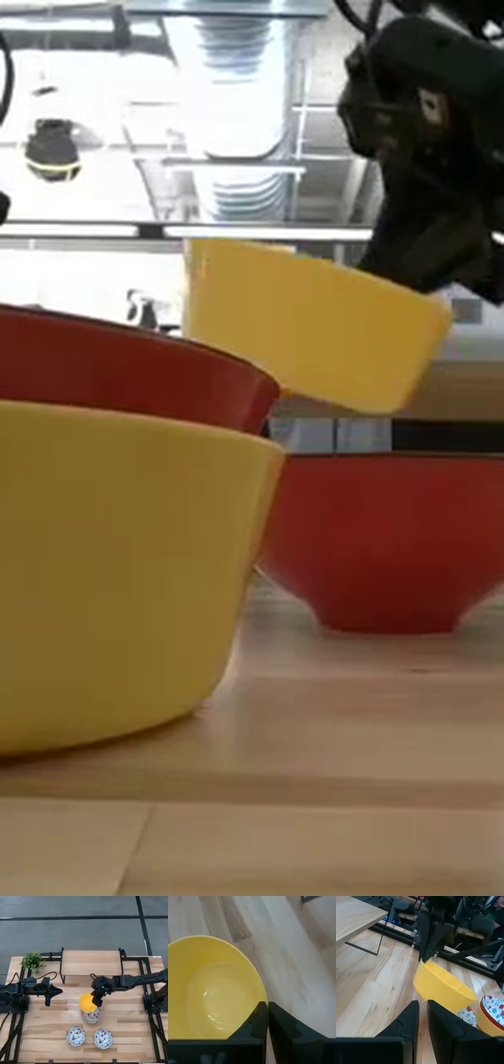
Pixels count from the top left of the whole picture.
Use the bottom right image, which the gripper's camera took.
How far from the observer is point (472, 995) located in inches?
10.12

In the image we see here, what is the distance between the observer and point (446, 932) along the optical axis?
26.5 centimetres

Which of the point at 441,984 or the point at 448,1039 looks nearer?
the point at 448,1039

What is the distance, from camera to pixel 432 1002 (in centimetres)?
10.2

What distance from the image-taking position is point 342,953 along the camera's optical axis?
1.461 ft

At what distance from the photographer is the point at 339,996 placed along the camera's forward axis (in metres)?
0.319

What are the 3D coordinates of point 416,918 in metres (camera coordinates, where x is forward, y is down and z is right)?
(0.276, -0.112, -0.006)

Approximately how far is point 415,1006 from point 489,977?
70.8 centimetres

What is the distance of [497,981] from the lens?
2.352 ft

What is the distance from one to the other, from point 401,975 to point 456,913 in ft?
0.849

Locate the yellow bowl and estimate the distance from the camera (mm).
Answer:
(441, 987), 220 mm

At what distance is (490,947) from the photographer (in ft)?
2.090

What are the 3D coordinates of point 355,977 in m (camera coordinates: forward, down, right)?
(0.385, -0.007, -0.168)

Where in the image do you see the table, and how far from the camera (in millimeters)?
(367, 984), 380 millimeters

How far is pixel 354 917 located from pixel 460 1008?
0.276 meters

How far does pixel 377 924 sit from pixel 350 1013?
511mm

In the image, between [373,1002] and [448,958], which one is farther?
[448,958]

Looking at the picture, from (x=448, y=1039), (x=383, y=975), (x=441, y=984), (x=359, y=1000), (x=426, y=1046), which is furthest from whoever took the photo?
(x=383, y=975)

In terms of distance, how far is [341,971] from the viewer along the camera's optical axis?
38.2cm
